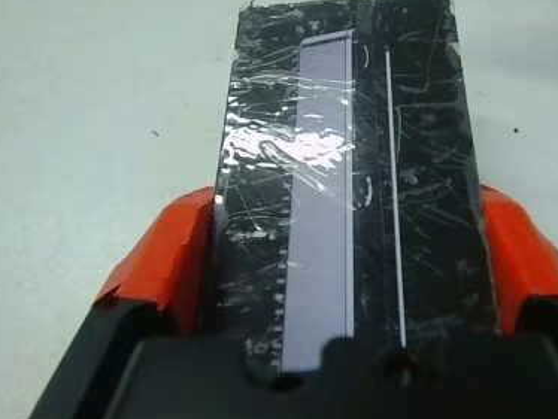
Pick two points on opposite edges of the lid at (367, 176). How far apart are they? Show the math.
True size ≈ 6.4 cm
Edges: (216, 198), (473, 161)
Apparent size = √((473 − 216)² + (198 − 161)²) = 260 px
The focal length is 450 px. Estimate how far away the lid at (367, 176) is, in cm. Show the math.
Depth = focal length × true size / apparent size = 450 × 6.4 / 260 = 11.1 cm
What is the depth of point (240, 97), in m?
0.124
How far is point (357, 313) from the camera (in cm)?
9.5
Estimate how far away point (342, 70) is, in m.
0.125
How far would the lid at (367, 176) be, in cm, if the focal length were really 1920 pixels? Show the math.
Depth = focal length × true size / apparent size = 1920 × 6.4 / 260 = 47.3 cm
